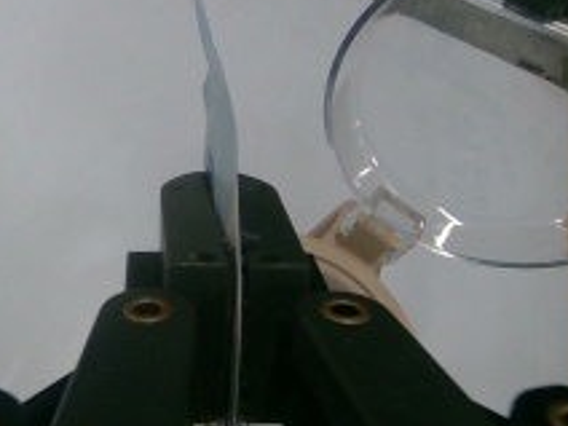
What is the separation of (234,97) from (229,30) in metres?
0.046

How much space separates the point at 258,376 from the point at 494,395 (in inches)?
9.11

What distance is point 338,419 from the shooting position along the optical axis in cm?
6.7

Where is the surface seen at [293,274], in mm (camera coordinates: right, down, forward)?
(1, 9, 90)

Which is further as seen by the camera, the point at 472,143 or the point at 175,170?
the point at 472,143

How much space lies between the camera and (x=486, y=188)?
1.145 feet

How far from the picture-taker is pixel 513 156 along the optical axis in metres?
0.371

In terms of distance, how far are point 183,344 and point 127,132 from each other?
218mm

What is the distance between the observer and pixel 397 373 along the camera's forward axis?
70mm

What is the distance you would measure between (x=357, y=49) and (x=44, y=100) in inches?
7.04

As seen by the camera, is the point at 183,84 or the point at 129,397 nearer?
the point at 129,397

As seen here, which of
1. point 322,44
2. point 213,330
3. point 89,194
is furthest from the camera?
point 322,44

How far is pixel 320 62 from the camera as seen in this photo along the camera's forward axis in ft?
1.128

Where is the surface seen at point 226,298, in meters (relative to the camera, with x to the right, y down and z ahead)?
(-0.009, 0.013, 0.087)

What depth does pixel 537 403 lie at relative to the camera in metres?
0.070

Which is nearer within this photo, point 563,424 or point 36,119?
point 563,424

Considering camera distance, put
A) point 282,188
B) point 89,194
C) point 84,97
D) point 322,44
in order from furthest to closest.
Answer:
point 322,44 > point 282,188 > point 84,97 > point 89,194

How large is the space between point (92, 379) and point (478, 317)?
0.891ft

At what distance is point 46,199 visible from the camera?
240 mm

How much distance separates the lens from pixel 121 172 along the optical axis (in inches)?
10.27

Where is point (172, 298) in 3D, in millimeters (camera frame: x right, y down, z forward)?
(-16, 12, 80)

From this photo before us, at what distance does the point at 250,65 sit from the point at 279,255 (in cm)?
24.6

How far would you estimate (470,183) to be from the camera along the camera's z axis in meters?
0.346
